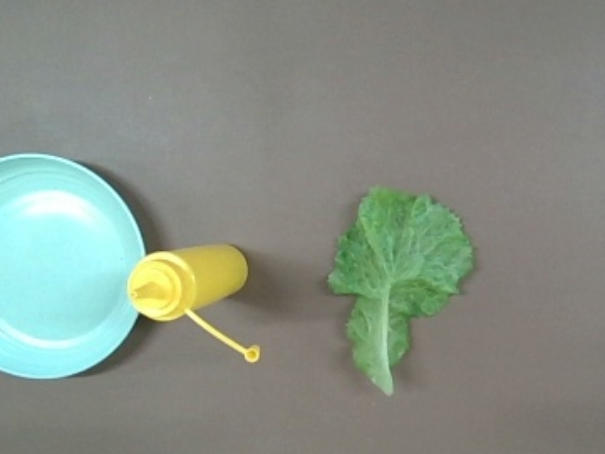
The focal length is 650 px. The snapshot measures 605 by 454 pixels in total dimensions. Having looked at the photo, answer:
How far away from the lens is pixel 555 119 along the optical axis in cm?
53.4

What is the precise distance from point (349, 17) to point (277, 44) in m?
0.067

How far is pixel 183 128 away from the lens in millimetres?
600

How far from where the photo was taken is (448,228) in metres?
0.548

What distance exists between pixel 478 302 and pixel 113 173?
13.65 inches

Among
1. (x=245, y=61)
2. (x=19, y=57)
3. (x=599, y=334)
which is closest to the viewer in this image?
(x=599, y=334)

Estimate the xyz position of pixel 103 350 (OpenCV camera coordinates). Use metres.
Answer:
(-0.175, 0.111, 0.599)

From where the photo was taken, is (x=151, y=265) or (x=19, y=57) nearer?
(x=151, y=265)

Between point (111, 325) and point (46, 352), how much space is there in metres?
0.068

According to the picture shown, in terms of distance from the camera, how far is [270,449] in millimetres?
593

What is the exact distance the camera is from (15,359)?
621 millimetres

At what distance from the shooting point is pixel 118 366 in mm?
620

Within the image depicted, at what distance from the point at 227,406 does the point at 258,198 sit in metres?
0.192

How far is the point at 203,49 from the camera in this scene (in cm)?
59.3

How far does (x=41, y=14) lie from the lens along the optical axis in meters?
0.622

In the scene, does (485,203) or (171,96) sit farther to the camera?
(171,96)

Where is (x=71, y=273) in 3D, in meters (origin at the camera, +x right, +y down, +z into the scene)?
(-0.207, 0.044, 0.619)

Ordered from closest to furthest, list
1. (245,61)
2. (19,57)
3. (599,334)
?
(599,334) → (245,61) → (19,57)

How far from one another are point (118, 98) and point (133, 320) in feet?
0.652

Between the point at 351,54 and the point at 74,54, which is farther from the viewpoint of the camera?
the point at 74,54

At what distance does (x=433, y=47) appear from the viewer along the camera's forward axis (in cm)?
55.3

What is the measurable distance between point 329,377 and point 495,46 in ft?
1.063

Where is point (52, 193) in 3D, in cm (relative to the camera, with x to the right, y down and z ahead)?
(-22.1, -2.9, 61.8)
